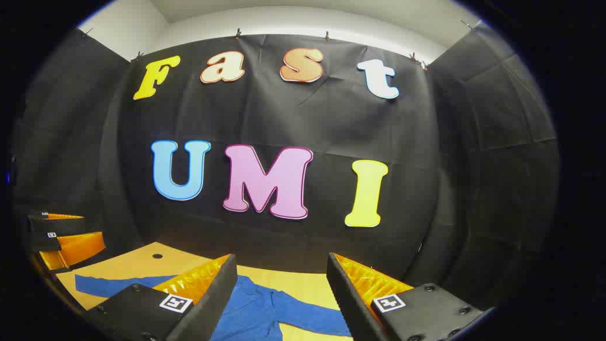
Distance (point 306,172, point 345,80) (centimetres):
52.4
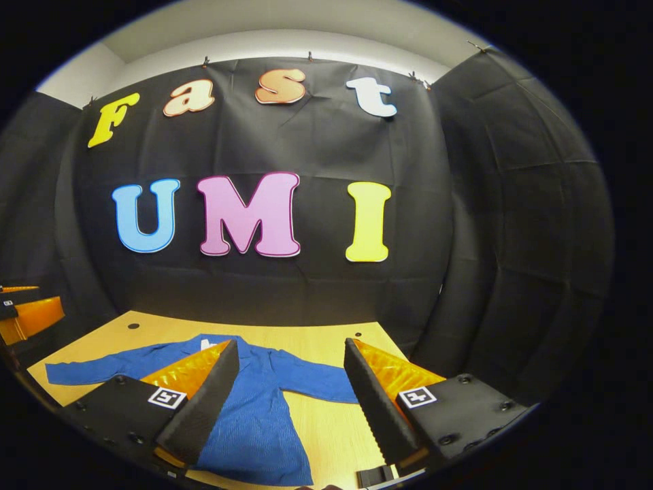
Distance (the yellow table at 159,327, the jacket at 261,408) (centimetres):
61.0
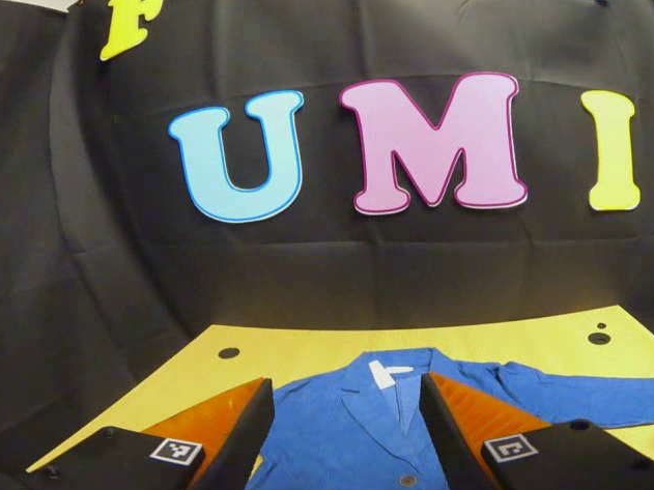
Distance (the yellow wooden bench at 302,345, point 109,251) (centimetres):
67.6
